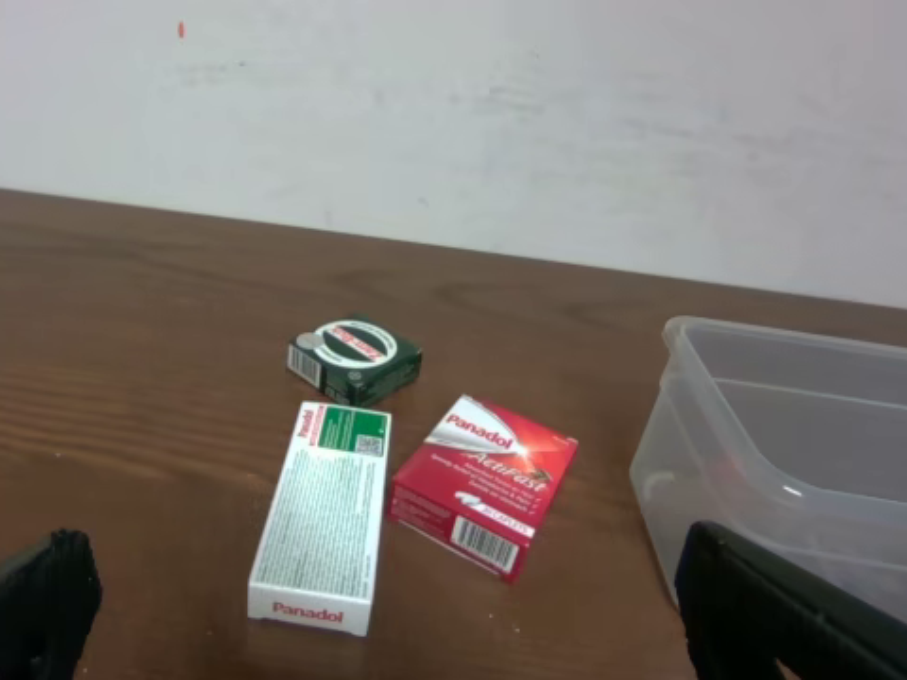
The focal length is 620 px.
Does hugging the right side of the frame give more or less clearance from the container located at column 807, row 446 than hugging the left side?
Less.
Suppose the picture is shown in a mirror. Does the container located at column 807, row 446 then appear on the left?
Yes.
